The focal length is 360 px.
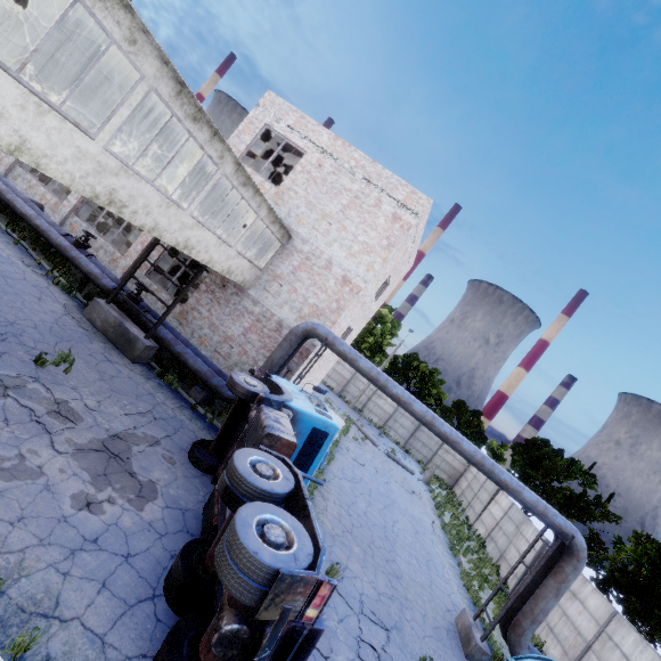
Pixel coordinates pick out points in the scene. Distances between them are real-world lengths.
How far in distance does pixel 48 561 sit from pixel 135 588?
4.73 ft

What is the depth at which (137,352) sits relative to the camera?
13.3 meters

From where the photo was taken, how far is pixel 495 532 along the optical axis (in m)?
25.9

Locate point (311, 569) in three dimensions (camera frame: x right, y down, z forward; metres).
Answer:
(-0.28, 3.55, 5.55)

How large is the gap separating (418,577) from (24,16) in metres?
20.1

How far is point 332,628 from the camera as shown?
8.77 metres

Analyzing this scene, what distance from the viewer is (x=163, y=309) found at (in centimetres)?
1683

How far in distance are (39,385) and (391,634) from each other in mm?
11218

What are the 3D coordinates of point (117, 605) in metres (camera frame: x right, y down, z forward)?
(-3.36, 4.34, 5.90)

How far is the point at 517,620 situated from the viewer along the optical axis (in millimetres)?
11968

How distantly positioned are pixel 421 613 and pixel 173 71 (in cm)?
1640

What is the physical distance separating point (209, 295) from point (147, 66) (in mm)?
10766

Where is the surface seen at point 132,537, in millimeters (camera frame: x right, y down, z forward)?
(-3804, 3960, 7139)

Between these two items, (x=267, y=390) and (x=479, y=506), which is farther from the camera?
(x=479, y=506)

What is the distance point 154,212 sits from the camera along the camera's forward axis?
29.4ft

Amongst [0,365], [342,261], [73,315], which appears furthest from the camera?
[342,261]

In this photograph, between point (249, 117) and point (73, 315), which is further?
point (249, 117)

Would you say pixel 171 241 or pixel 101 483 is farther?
pixel 171 241

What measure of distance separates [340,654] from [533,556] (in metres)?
17.6

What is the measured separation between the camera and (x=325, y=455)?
11.8 metres

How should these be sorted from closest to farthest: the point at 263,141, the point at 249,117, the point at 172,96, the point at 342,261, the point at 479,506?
the point at 172,96 → the point at 342,261 → the point at 249,117 → the point at 263,141 → the point at 479,506

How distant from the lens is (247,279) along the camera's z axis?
51.1 ft

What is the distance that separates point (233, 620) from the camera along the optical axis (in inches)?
198
